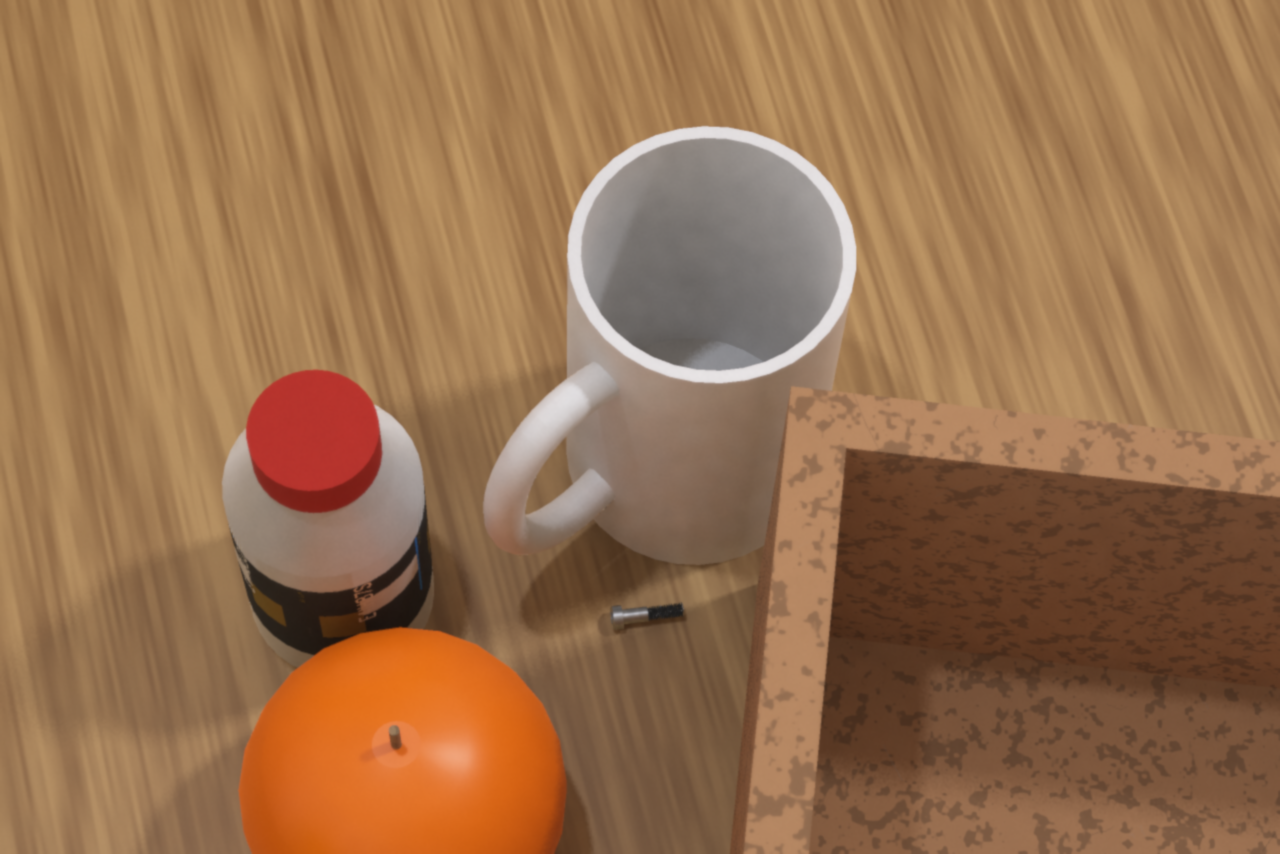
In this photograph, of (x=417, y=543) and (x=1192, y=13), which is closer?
(x=417, y=543)

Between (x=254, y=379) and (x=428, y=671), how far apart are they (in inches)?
5.30

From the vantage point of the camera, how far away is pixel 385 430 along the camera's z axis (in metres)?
0.688

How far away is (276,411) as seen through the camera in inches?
26.29

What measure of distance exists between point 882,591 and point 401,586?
11.7 centimetres

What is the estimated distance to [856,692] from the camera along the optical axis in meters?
0.747

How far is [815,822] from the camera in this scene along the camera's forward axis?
0.733 metres

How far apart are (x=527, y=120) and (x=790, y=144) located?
0.073m

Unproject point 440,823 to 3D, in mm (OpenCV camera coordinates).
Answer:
(-45, 89, 664)

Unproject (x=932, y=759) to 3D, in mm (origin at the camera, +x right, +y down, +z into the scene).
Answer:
(73, 83, 740)

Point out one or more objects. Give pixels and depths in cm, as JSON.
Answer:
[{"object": "bottle", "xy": [327, 516], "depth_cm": 67.4}]

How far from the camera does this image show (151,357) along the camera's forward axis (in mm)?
784

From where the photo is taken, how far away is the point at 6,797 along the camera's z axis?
0.733 meters

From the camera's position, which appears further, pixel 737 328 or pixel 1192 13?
pixel 1192 13

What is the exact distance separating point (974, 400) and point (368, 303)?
0.164m

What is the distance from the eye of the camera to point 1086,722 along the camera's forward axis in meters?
0.745

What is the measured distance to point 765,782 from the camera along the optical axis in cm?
61.5

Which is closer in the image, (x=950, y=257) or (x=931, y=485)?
(x=931, y=485)
